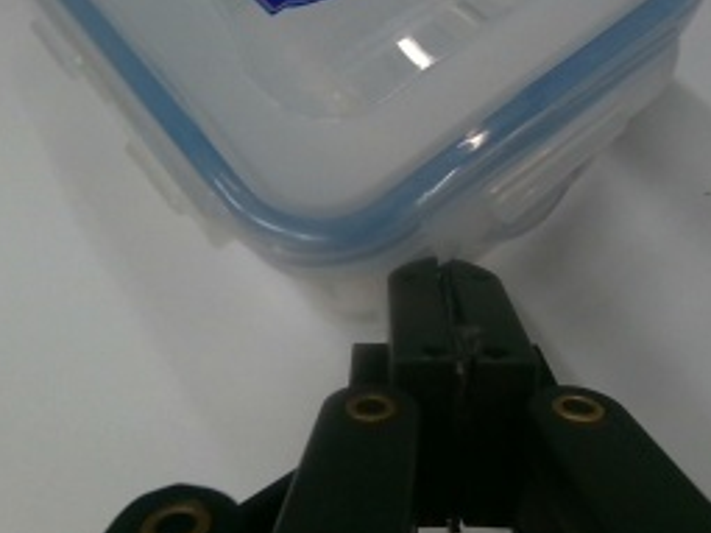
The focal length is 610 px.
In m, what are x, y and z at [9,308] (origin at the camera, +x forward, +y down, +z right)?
(0.145, 0.010, -0.081)

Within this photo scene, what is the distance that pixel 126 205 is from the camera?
15.4cm

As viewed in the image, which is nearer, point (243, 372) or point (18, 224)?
point (243, 372)

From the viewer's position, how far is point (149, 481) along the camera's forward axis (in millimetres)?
122

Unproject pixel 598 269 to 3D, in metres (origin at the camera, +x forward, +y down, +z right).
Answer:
(0.128, 0.001, 0.052)

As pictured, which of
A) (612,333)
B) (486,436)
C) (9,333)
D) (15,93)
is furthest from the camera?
(15,93)

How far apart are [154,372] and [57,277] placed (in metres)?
0.037

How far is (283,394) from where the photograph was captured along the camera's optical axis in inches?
4.95

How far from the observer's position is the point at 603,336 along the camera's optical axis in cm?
12.1

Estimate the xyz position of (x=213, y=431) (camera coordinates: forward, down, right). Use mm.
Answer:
(125, 34, -29)

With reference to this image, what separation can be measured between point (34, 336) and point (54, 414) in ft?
0.067

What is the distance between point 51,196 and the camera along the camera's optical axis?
158 mm

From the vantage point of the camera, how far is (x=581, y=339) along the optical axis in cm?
12.2

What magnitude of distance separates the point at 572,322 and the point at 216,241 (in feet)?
0.269

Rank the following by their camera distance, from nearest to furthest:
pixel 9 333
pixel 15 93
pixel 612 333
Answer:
pixel 612 333
pixel 9 333
pixel 15 93

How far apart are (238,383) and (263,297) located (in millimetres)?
20

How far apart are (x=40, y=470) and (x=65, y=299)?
0.039 metres

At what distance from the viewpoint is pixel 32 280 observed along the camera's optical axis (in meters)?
0.148

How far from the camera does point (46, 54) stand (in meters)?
0.182

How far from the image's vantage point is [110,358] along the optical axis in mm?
135

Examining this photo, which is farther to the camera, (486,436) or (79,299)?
(79,299)
